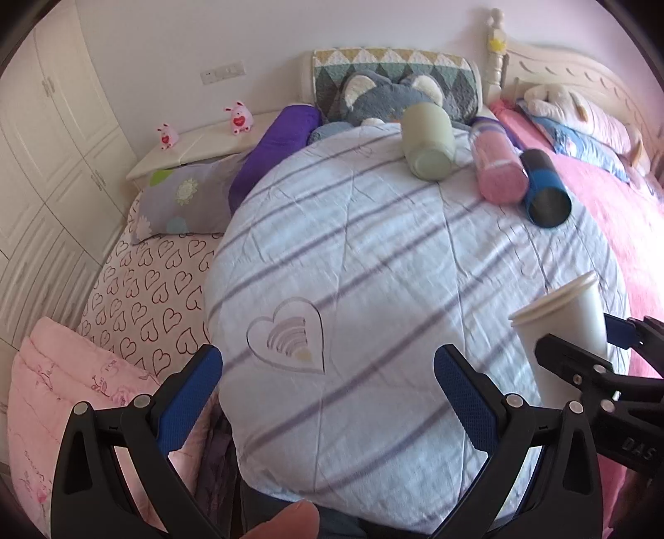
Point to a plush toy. (385, 99)
